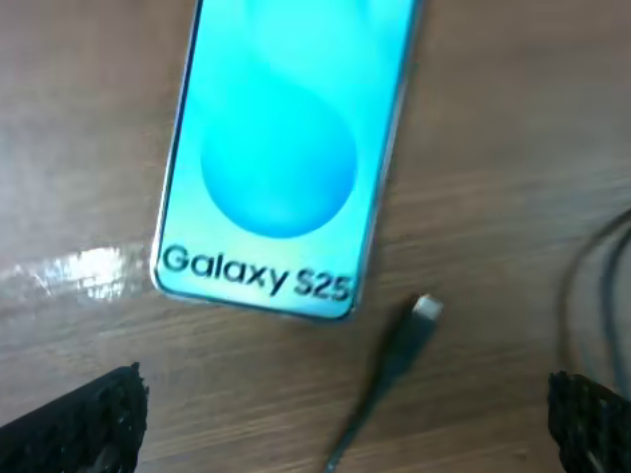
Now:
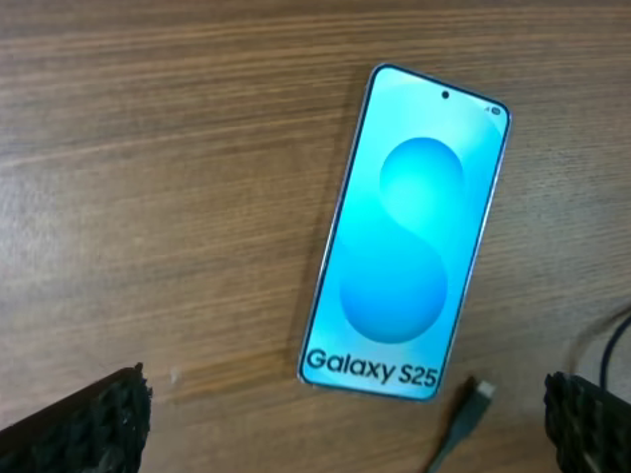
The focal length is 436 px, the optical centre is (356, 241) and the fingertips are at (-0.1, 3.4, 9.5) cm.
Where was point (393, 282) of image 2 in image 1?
[275, 154]
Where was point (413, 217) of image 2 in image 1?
[297, 64]
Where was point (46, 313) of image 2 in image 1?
out of view
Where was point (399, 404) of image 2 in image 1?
[307, 327]
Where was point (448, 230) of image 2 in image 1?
[351, 81]
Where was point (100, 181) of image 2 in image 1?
out of view
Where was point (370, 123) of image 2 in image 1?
out of view
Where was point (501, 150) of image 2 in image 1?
out of view
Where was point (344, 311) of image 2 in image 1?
[209, 194]
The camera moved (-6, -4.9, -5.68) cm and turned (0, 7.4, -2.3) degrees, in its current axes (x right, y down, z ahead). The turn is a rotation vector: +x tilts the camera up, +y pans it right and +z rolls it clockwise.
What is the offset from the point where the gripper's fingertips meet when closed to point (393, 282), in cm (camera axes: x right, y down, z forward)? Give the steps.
In image 1: (275, 154)
Lens distortion: small
Without the rotation = (275, 154) rotated by (0, -7.4, 2.3) degrees = (219, 147)
Shift in x = 219 - 393 = -174 px
Pixels from centre = 219 - 356 = -137 px
Depth = (focal length * move right - pixels from centre * move ahead) / shift = (436 * (-6) - (-137) * (-5.68)) / (-174) = (-2616 - 778.16) / (-174) = -3394.16 / (-174) = 19.5 cm
Right of the camera = (x - centre x) * depth / focal length = (393 - 356) * 19.5 / 436 = 1.7 cm
Down from the camera = (y - centre y) * depth / focal length = (282 - 241) * 19.5 / 436 = 1.8 cm
From the fingertips = (right, down, depth) - fingertips = (1.7, 1.8, 19.5) - (-0.1, 3.4, 9.5) = (1.8, -1.6, 10.0) cm
Between the fingers? no
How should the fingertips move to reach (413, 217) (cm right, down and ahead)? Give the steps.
In image 1: (297, 64)
Lens distortion: small
Without the rotation = (297, 64) rotated by (0, -7.4, 2.3) degrees = (246, 56)
Shift in x = 246 - 413 = -167 px
Pixels from centre = 246 - 356 = -110 px
Depth = (focal length * move right - pixels from centre * move ahead) / shift = (436 * (-6) - (-110) * (-5.68)) / (-167) = (-2616 - 624.8) / (-167) = -3240.8 / (-167) = 19.4 cm
Right of the camera = (x - centre x) * depth / focal length = (413 - 356) * 19.4 / 436 = 2.5 cm
Down from the camera = (y - centre y) * depth / focal length = (217 - 241) * 19.4 / 436 = -1.1 cm
From the fingertips = (right, down, depth) - fingertips = (2.5, -1.1, 19.4) - (-0.1, 3.4, 9.5) = (2.6, -4.5, 9.9) cm
Between the fingers? no
